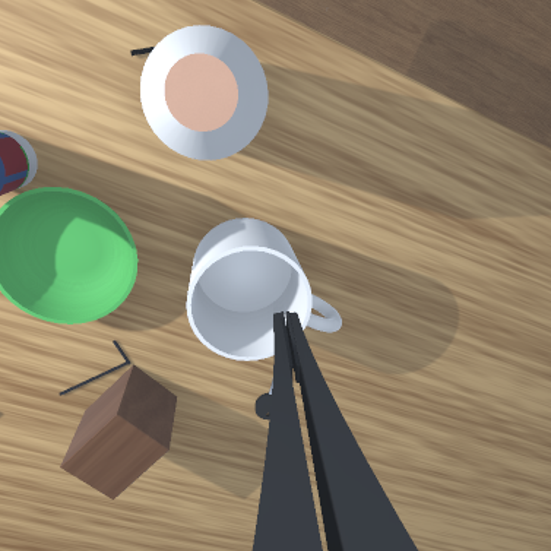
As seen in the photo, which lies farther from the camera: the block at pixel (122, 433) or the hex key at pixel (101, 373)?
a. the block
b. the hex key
b

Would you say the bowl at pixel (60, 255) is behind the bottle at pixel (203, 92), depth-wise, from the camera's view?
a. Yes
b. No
a

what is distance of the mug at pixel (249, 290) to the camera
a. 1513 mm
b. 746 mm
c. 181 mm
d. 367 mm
d

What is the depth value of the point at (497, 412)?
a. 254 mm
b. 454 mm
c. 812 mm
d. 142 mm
b

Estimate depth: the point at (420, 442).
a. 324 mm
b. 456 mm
b

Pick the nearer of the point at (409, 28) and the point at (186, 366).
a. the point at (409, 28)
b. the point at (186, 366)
b

